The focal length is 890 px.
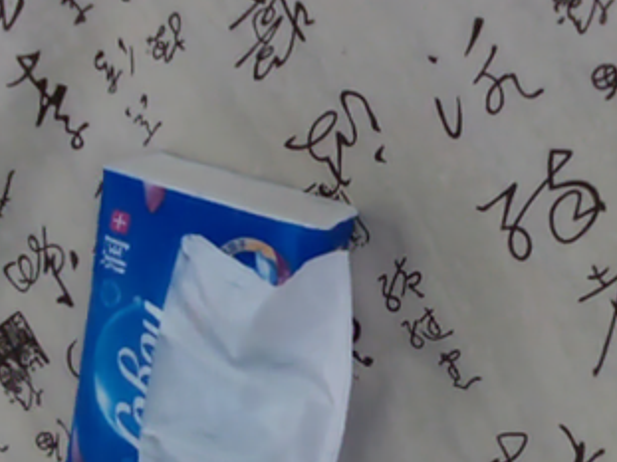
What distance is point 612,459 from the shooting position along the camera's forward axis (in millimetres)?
333

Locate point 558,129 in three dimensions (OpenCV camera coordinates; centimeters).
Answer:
(9.1, -3.7, 32.4)

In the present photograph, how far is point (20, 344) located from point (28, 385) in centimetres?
2.1

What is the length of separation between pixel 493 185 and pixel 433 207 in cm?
2.4

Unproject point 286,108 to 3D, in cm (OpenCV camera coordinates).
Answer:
(-0.8, -4.9, 36.2)

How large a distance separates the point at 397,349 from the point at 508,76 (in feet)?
0.378

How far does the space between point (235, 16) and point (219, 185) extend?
0.069 meters

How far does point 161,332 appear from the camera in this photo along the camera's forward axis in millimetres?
338

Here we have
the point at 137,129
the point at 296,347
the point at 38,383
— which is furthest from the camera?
the point at 38,383

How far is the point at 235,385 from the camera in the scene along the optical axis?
33.1 cm

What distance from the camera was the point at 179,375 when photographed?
1.108ft

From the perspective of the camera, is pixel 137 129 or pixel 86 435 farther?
pixel 137 129

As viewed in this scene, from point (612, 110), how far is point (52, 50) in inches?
9.03

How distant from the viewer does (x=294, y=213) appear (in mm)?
334

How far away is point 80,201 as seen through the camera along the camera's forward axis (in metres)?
0.410

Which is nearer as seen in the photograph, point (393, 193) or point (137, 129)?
point (393, 193)

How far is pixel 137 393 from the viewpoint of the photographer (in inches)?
13.63

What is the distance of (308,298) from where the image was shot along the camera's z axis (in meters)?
0.317

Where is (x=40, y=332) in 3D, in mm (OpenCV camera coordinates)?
(-126, 48, 430)

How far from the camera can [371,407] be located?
0.368 m

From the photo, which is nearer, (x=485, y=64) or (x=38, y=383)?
(x=485, y=64)

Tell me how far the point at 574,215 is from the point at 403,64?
0.281ft

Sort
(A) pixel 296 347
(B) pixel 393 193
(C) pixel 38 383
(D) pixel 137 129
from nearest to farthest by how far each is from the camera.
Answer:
(A) pixel 296 347 < (B) pixel 393 193 < (D) pixel 137 129 < (C) pixel 38 383
